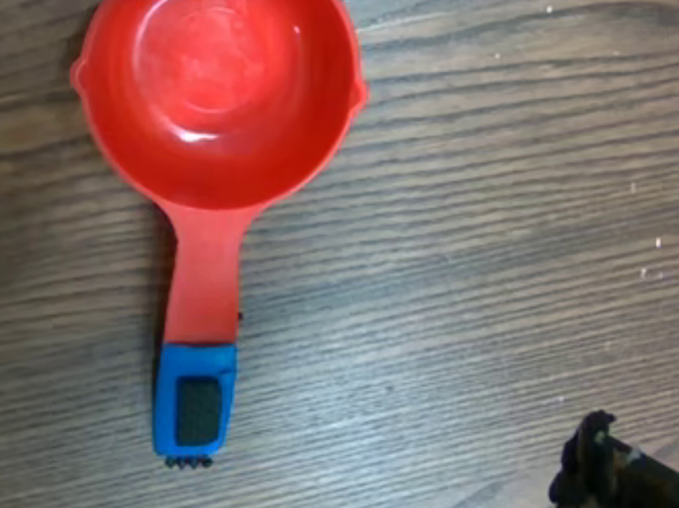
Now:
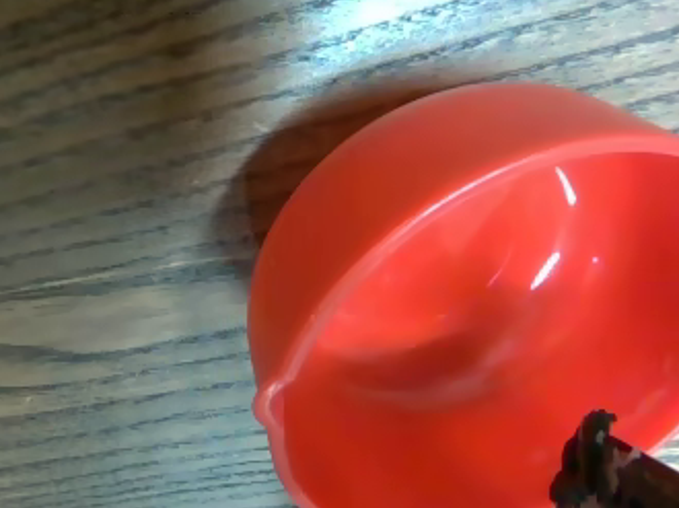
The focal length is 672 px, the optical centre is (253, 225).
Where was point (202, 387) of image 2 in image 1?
[76, 177]
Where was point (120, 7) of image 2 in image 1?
out of view
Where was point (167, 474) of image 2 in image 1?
[60, 244]
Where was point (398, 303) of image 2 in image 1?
[190, 108]
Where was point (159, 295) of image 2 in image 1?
[45, 111]
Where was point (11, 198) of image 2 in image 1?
out of view
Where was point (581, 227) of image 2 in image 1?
[288, 53]
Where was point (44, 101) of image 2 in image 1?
out of view
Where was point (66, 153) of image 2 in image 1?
out of view
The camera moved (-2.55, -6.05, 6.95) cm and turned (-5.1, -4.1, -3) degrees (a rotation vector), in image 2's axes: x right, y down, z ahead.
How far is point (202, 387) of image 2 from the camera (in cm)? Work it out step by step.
In image 1: (76, 177)
Lens distortion: small
Without the rotation = (76, 177) rotated by (5.1, 4.1, 3) degrees = (129, 110)
Disparity in y = 110 - 387 = -277 px
Pixels from centre = 110 - 225 = -115 px
Depth = (focal length * move down - pixels from centre * move ahead) / disparity = (672 * (-6.05) - (-115) * 6.95) / (-277) = (-4065.6 - (-799.25)) / (-277) = -3266.35 / (-277) = 11.8 cm
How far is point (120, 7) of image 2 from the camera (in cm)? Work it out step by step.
In image 1: out of view, so can't triangulate
Depth by eye: about 9.2 cm
